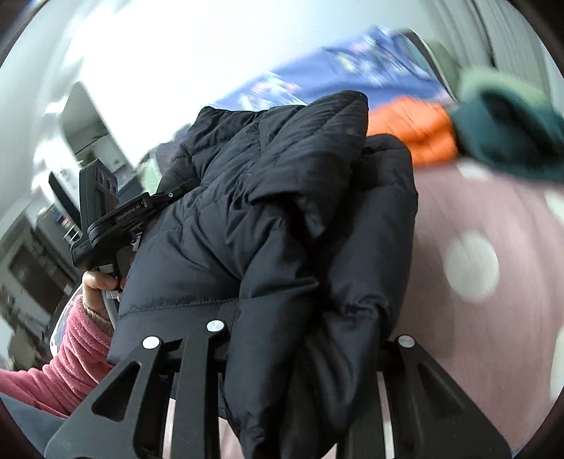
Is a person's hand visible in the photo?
Yes, a hand is visible on the left side of the photo.

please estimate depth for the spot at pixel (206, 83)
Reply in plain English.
It's 1.130 m away.

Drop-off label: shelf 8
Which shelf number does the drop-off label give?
The drop-off label gives shelf 8.

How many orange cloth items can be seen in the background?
One orange item

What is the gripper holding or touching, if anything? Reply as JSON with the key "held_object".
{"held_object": "dark puffy padded garment"}

